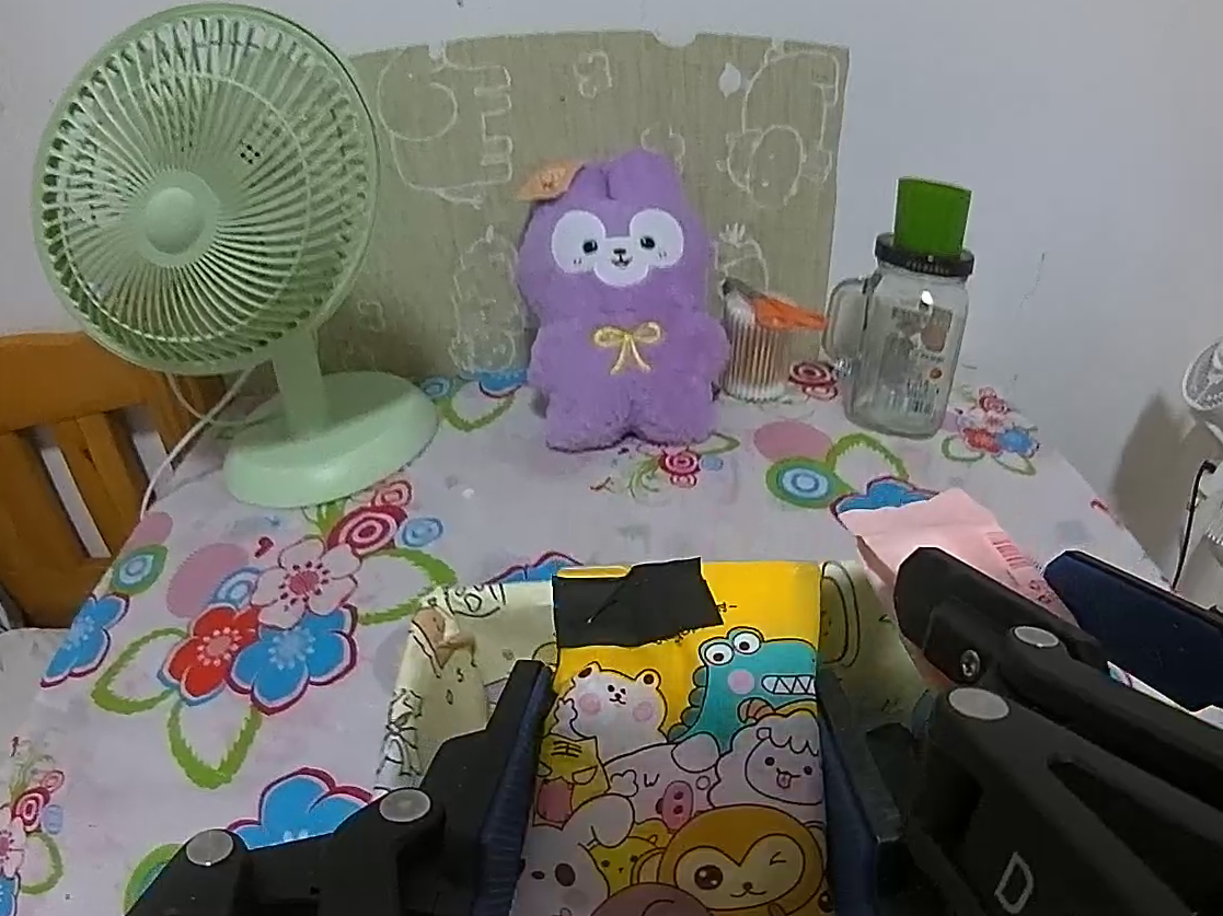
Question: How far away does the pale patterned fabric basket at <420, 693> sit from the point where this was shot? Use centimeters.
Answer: 17.9 centimeters.

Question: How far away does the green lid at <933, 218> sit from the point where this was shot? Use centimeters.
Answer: 39.6 centimeters.

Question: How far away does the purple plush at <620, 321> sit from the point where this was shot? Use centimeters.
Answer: 42.7 centimeters.

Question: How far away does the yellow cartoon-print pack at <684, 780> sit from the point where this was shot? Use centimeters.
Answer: 9.5 centimeters.

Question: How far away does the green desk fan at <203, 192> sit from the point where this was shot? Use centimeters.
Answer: 24.4 centimeters.

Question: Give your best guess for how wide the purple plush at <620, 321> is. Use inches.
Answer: 5.4 inches.

